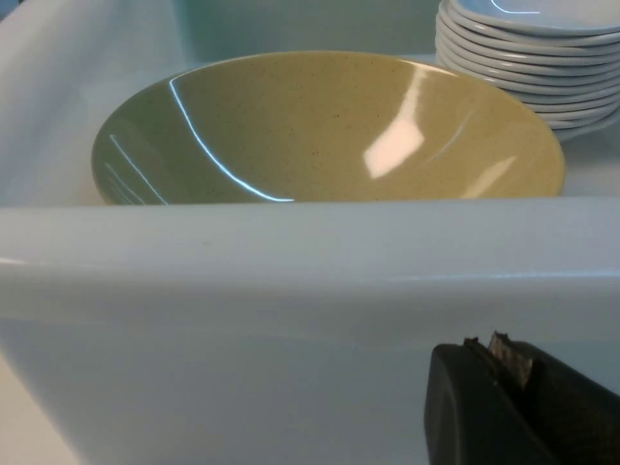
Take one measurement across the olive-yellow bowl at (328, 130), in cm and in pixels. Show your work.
True size ≈ 22.3 cm
Edges: (100, 130), (544, 123)
Size in the image = sqrt((544 - 100)^2 + (130 - 123)^2) = 444 px
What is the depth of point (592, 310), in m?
0.13
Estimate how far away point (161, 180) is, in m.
0.31
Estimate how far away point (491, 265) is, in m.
0.13
